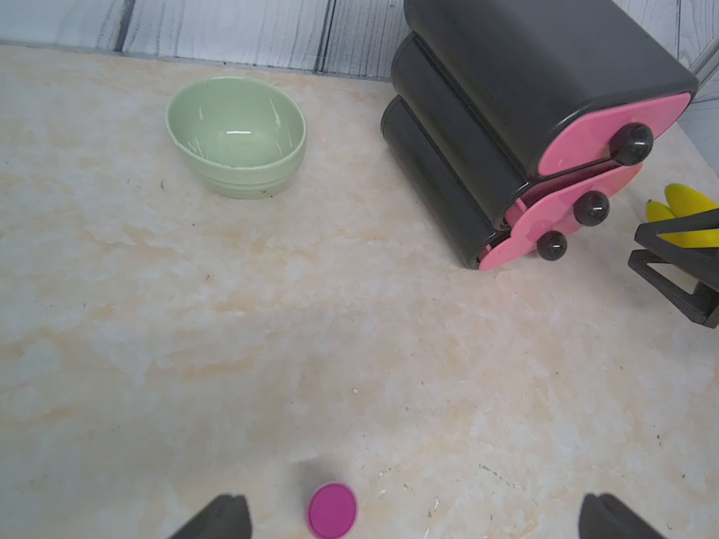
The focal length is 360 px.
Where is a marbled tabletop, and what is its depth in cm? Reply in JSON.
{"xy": [378, 350], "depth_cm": 31.2}
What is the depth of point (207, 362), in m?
0.274
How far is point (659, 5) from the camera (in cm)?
52.3
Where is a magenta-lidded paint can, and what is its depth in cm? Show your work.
Position in the image: (333, 511)
Opposite edges: (307, 512), (357, 512)
Size in pixels = 357 - 307 = 50 px
Physical size ≈ 3.1 cm
Depth = focal length × physical size / size in pixels = 360 × 3.1 / 50 = 22.3 cm
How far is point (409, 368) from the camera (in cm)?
31.2
